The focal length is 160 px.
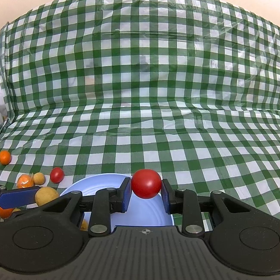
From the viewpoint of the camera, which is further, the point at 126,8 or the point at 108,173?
the point at 126,8

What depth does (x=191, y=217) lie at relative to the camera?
6.3 cm

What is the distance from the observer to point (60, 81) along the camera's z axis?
0.491m

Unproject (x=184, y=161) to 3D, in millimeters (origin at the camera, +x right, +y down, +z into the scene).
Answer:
(100, 48, 346)

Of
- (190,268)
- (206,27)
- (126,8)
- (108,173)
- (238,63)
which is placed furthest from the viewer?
(238,63)

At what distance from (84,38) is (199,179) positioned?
0.527 m

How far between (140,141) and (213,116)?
0.839 ft

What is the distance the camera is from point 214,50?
18.14 inches

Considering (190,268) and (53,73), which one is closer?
(190,268)

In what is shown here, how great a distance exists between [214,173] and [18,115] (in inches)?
27.82

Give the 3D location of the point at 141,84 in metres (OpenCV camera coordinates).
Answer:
(0.004, -0.188, 0.524)

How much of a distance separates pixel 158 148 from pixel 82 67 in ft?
1.212

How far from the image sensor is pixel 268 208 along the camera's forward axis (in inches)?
8.96

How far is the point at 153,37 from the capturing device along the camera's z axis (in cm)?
45.0

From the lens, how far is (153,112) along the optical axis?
0.483m

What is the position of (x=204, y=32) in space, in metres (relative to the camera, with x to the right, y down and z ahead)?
(0.217, -0.377, 0.436)

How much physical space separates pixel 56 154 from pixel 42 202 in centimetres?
26.5

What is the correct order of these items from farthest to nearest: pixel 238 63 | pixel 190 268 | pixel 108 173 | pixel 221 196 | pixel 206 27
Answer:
pixel 238 63, pixel 206 27, pixel 108 173, pixel 221 196, pixel 190 268

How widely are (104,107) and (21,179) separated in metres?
0.341

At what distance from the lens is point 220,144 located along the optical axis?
1.260 ft

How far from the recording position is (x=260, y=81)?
0.495m

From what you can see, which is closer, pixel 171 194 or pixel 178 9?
pixel 171 194

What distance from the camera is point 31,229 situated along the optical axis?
0.157ft
